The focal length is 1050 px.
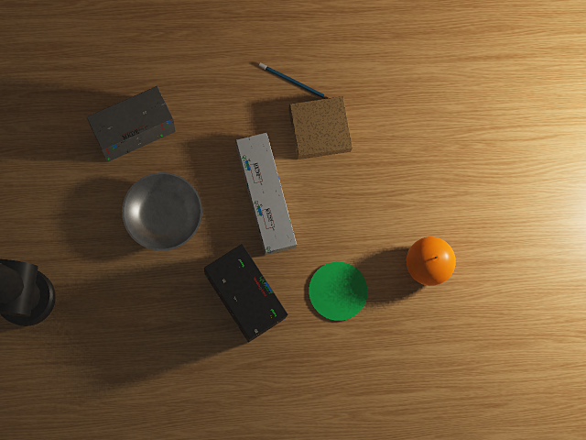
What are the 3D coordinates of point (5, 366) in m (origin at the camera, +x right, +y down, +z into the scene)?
(-0.446, 0.227, 1.629)

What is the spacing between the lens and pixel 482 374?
1677 mm

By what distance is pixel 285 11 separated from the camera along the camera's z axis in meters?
1.765

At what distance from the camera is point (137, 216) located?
1.677 metres

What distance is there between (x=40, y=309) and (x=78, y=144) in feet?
0.908

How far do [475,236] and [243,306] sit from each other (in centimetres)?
40.9

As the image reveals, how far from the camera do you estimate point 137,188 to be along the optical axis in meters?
1.669

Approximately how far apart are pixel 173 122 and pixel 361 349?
0.468m

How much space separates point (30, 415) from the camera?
1618 millimetres

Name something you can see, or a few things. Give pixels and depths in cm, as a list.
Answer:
- box [320,127]: 170.2 cm

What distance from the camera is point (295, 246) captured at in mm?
1673

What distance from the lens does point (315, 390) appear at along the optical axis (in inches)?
65.14

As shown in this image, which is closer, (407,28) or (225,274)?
(225,274)

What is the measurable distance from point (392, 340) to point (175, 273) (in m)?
0.363

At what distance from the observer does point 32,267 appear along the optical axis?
4.956 ft

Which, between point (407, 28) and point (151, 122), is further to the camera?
point (407, 28)

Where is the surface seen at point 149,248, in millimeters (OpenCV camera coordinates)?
(-225, 45, 1645)

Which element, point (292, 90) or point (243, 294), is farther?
point (292, 90)
